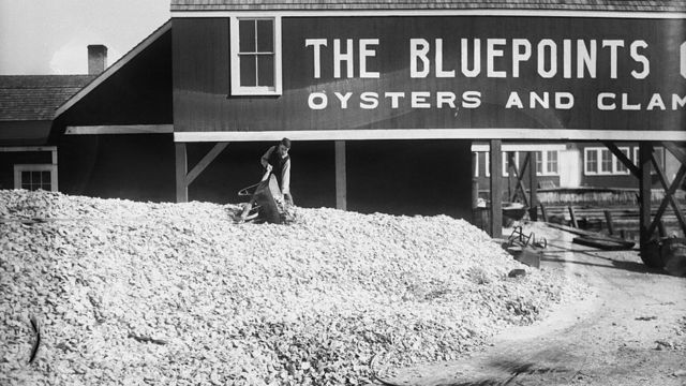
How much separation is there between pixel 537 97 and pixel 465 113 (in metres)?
2.05

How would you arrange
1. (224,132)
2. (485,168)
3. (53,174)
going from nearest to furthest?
(224,132) → (53,174) → (485,168)

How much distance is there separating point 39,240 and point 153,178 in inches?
380

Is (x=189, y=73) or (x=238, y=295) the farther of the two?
(x=189, y=73)

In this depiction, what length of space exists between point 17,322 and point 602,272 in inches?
563

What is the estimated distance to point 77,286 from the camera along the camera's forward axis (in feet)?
33.2

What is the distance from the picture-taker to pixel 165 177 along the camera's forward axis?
68.0 feet

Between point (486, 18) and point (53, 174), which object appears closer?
point (486, 18)

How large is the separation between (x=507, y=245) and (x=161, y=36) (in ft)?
37.9

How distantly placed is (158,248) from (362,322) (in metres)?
3.95

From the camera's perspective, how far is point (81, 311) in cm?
955

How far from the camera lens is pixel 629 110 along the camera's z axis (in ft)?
63.5

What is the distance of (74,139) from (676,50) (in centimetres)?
1753

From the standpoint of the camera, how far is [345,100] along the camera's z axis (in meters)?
18.6

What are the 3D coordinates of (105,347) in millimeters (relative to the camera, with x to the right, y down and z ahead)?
(-3075, 2006, 8984)

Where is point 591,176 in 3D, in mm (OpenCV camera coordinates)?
(17384, -1164, 48594)

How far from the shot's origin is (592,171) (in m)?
48.8

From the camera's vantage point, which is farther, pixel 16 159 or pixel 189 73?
pixel 16 159

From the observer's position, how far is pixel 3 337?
876 centimetres

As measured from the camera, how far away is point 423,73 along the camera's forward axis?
61.6 feet

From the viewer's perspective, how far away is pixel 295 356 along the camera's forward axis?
9.38 meters

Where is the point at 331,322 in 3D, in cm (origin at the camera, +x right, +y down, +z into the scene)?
(-17, 197, 1057)

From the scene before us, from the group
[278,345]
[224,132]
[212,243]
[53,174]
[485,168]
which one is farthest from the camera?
[485,168]
